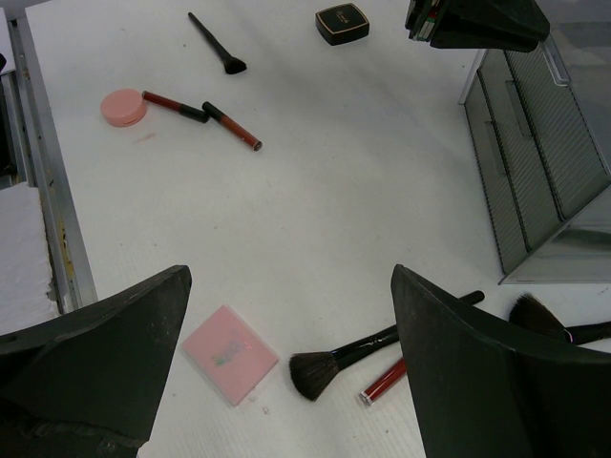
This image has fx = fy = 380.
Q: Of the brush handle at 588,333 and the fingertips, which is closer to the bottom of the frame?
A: The brush handle at 588,333.
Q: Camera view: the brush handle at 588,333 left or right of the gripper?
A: Right.
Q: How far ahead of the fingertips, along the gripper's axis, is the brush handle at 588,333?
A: About 5.7 centimeters.
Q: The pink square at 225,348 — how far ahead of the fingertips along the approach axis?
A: About 5.1 centimeters.
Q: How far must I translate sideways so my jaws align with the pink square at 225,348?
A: Left 6.6 centimeters.
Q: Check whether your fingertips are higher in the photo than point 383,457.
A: Yes.
